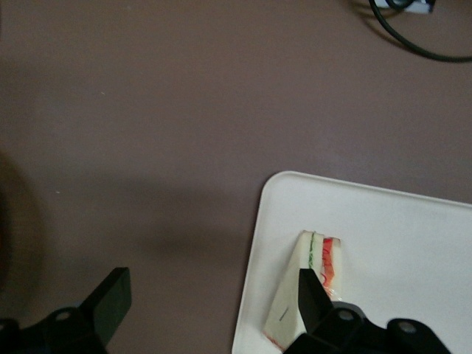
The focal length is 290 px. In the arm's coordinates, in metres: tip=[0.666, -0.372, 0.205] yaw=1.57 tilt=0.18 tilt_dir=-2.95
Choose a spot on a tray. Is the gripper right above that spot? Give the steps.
Tray: pixel (398, 228)
Where the gripper would land: (233, 223)
Gap right in the image ~ 0.207 m
Gap up in the image ~ -0.007 m
Image right, in the arm's axes = (cos(yaw), sin(yaw)) = (cos(1.57), sin(1.57)) = (0.001, 1.000)
Image up, in the arm's axes = (-sin(yaw), cos(yaw)) = (-1.000, 0.001)
Move = gap right * image right + gap up * image up = 0.207 * (0.001, 1.000) + (-0.007) * (-1.000, 0.001) = (0.007, 0.207) m
Target = tip + move = (0.666, -0.372) + (0.007, 0.207) = (0.673, -0.165) m
Distance to move = sqrt(0.007**2 + 0.207**2) = 0.207 m
Lined up (within 0.02 m)? 0.207 >= 0.02, so no
